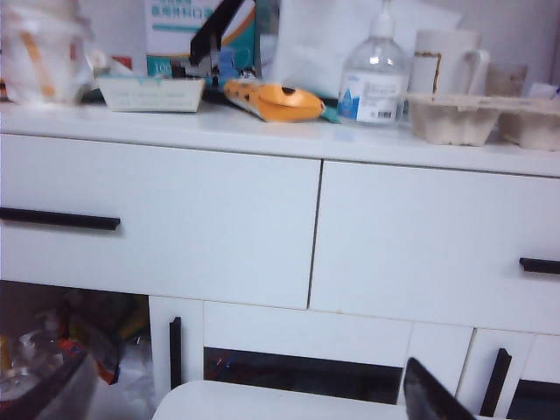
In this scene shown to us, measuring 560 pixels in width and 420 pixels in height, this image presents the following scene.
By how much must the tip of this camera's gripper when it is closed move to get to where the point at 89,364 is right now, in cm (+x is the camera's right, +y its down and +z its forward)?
(-3.6, -0.2, -0.4)

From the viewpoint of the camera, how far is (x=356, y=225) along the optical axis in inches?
17.25

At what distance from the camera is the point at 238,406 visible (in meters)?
0.483

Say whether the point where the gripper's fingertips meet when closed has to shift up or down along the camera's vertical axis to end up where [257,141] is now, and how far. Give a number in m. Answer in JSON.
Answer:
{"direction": "up", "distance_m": 0.108}

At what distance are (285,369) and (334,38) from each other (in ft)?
1.555

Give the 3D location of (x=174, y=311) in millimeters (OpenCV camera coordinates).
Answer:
(-138, 129, 499)

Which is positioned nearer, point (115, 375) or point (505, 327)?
point (505, 327)

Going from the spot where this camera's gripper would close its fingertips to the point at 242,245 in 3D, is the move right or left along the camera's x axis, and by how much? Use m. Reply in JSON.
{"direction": "left", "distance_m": 0.040}

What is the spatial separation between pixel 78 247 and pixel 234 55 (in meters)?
0.528

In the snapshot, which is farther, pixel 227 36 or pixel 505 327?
pixel 227 36

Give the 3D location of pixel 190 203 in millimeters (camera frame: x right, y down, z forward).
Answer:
(-106, -6, 445)

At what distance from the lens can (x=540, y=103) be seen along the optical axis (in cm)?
45.0

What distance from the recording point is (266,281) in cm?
47.2

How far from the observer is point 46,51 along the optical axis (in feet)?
1.525

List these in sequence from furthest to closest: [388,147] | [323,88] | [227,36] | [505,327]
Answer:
[227,36] → [323,88] → [505,327] → [388,147]

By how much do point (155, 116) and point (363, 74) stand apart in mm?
256

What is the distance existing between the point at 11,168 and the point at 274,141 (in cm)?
29.8

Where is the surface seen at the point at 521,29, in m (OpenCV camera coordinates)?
(0.598, -0.453, 1.006)

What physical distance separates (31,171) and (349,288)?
384 millimetres

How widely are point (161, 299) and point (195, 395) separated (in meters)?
0.126

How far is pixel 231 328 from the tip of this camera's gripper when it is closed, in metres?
0.425

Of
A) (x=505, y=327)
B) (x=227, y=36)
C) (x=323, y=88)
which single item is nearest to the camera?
(x=505, y=327)

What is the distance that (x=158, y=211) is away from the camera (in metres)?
0.452

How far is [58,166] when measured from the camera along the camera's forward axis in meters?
0.443

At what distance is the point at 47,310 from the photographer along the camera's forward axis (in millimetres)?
831

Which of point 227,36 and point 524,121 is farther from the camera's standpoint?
point 227,36

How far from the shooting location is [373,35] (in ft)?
1.596
